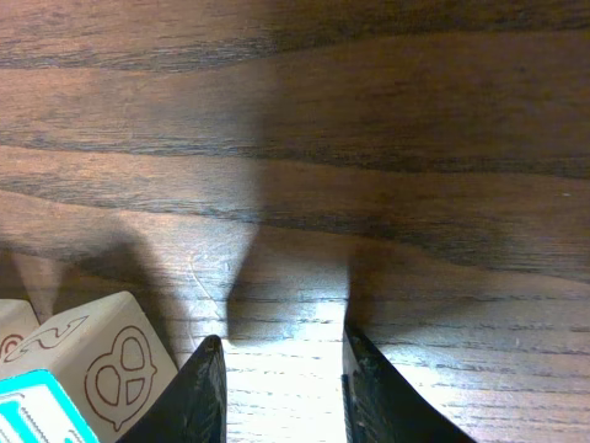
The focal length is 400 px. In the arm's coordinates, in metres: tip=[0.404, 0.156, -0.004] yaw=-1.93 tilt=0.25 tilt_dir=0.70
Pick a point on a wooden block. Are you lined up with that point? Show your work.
Wooden block: pixel (78, 382)
Spot straight below the gripper: (277, 349)
Gap right in the picture ≈ -0.037 m
Gap up in the picture ≈ 0.004 m
Picture right, in the arm's axes = (cos(yaw), sin(yaw)) = (cos(-1.93), sin(-1.93)) = (-0.352, -0.936)
Picture up, in the arm's axes = (-sin(yaw), cos(yaw)) = (0.936, -0.352)
Move = gap right * picture right + gap up * picture up = -0.037 * (-0.352, -0.936) + 0.004 * (0.936, -0.352) = (0.017, 0.033) m
New position = tip + move = (0.404, 0.156) + (0.017, 0.033) = (0.421, 0.189) m
Distance to move = sqrt(0.017^2 + 0.033^2) = 0.037 m
Lined up (within 0.02 m)? 0.037 >= 0.02, so no
